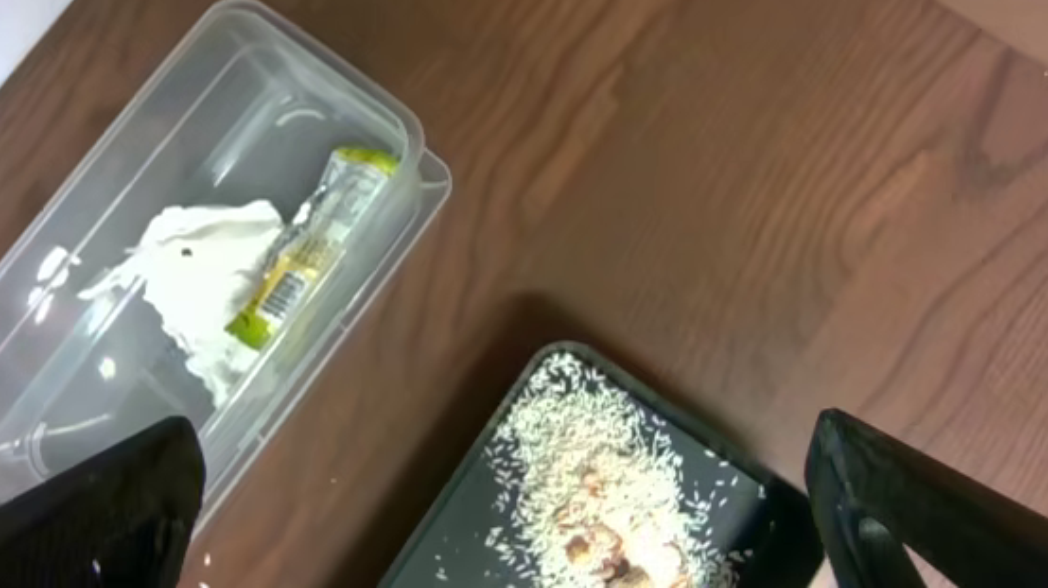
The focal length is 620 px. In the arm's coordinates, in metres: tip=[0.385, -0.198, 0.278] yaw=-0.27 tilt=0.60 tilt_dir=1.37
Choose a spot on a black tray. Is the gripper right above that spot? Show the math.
Black tray: at (759, 522)
Spot straight below the gripper: (514, 380)
Gap right in the picture: about 0.146 m
Gap up in the picture: about -0.081 m
Picture right, in the arm's axes = (cos(yaw), sin(yaw)) = (cos(-0.27), sin(-0.27)) = (0.964, -0.267)
Picture up, in the arm's axes = (-sin(yaw), cos(yaw)) = (0.267, 0.964)
Move = gap right * picture right + gap up * picture up = 0.146 * (0.964, -0.267) + (-0.081) * (0.267, 0.964) = (0.119, -0.117) m
Target = tip + move = (0.385, -0.198) + (0.119, -0.117) = (0.504, -0.315) m
Distance to move = sqrt(0.119^2 + (-0.117)^2) = 0.167 m
Lined up (within 0.02 m)? 0.167 >= 0.02, so no
